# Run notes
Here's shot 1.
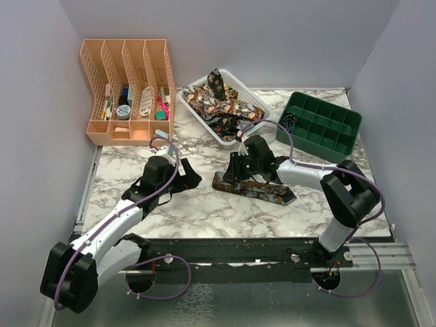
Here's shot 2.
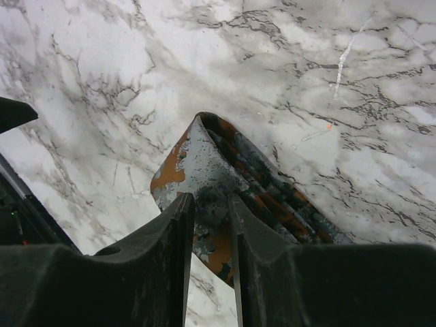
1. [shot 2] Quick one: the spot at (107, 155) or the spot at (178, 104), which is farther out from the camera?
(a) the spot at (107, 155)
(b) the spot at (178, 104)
a
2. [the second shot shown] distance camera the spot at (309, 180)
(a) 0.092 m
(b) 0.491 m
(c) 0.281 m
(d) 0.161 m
d
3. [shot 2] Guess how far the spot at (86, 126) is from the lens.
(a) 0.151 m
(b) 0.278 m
b
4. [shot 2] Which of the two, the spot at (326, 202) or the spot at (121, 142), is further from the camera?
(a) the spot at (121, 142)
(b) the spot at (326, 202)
a
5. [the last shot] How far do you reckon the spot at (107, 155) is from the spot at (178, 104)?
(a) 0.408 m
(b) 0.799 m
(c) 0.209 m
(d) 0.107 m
d
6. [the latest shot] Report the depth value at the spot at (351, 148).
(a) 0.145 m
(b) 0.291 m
a
